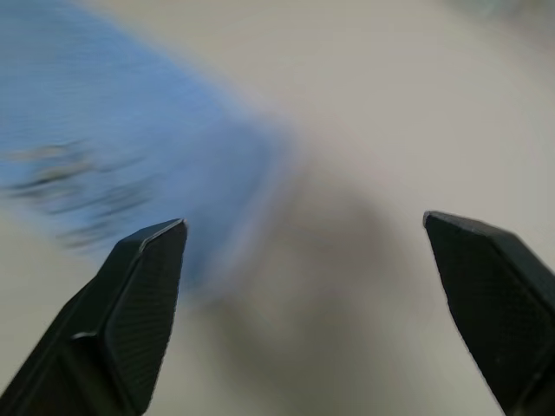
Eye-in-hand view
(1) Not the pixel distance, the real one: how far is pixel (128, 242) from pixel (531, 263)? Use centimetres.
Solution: ~8.2 cm
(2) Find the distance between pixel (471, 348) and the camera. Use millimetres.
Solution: Roughly 78 mm.
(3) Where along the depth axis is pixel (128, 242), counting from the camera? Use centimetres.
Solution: Around 7.4 cm.
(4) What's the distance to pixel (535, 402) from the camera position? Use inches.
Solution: Roughly 2.5 in from the viewpoint.
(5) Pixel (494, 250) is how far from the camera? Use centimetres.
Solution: 7.0 cm from the camera.
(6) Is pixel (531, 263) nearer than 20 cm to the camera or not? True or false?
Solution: true
